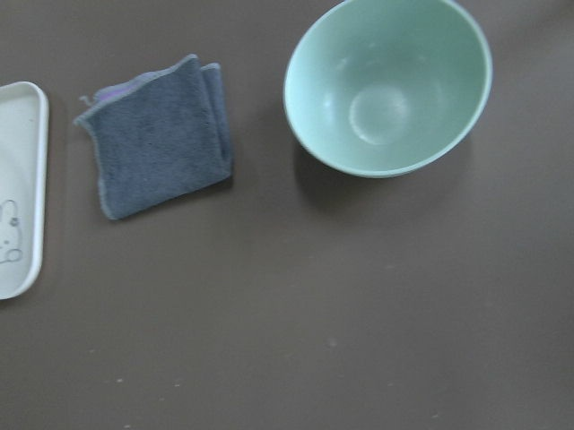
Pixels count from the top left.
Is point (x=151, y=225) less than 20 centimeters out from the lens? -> No.
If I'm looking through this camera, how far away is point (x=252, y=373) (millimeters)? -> 320
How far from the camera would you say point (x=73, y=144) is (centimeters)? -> 40.7
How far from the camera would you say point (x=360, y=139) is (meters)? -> 0.313
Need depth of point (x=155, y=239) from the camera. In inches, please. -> 14.3
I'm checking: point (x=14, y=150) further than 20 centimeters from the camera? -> Yes.
